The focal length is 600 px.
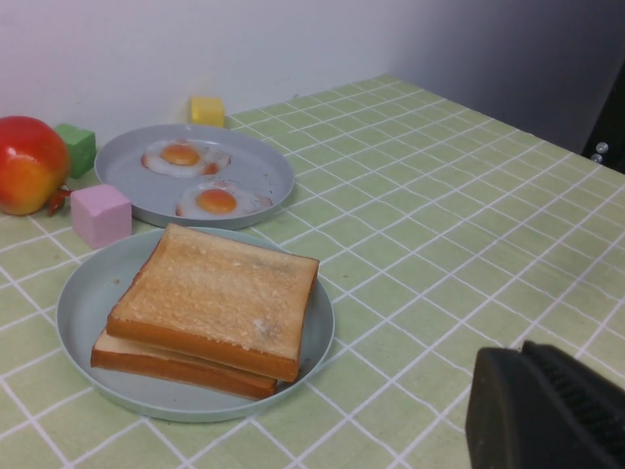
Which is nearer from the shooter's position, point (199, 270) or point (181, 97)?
point (199, 270)

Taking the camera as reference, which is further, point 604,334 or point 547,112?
point 547,112

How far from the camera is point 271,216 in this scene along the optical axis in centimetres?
55.4

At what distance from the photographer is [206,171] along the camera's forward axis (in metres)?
0.596

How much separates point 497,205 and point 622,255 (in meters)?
0.128

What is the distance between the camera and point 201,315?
356mm

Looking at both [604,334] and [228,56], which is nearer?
[604,334]

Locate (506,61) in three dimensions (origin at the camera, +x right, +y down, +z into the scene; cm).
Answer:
(40.5, -36.3, 128.2)

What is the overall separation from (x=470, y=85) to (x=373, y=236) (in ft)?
2.503

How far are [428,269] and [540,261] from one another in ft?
0.390

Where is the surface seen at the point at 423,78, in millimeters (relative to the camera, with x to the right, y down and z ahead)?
(192, -272, 1055)

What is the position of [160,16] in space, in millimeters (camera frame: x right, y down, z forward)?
(-151, -217, 593)

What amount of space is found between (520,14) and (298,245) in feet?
3.089

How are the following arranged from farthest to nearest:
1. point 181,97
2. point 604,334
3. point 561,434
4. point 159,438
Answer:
point 181,97 > point 604,334 > point 159,438 > point 561,434

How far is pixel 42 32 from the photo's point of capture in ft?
1.677

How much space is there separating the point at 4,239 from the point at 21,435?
0.191 m

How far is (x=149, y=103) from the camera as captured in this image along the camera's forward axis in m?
0.633

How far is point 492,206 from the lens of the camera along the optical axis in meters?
0.648

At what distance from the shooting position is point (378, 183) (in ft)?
2.125

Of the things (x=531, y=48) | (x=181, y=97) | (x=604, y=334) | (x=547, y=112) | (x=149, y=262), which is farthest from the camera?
(x=547, y=112)

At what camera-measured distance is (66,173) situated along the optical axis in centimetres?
48.5

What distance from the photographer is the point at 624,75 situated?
0.803 meters

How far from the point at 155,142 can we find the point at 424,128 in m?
0.365
